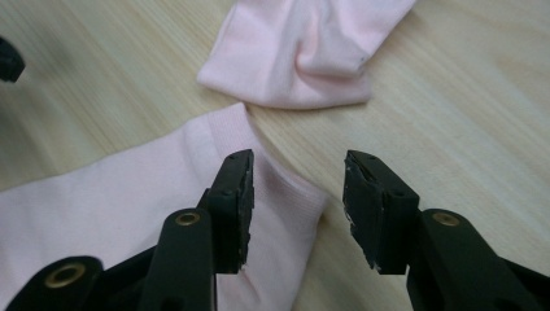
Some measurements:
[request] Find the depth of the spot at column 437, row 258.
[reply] 0.056 m.
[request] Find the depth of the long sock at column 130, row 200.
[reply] 0.130 m.
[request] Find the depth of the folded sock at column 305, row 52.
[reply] 0.124 m.
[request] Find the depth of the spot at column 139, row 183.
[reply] 0.131 m.
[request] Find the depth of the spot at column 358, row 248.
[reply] 0.120 m.
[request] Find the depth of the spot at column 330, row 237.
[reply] 0.122 m.
